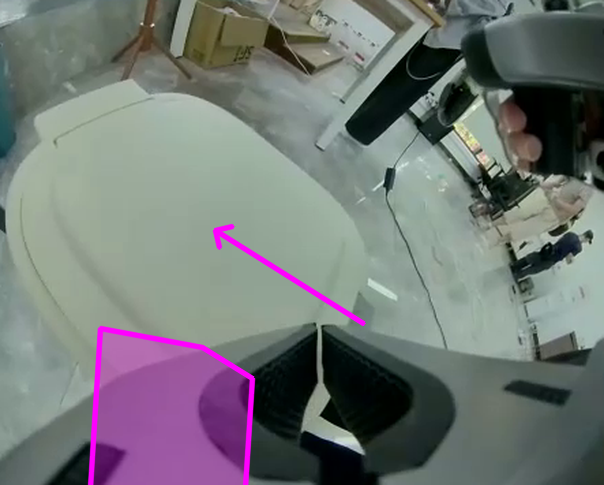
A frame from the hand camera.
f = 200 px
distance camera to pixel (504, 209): 246 cm.
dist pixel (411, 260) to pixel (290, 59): 175 cm.
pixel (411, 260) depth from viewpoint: 98 cm.
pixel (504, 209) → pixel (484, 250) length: 154 cm.
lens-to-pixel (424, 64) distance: 69 cm.
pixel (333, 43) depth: 227 cm.
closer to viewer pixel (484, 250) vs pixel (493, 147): Pixel (484, 250).
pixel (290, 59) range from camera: 131 cm.
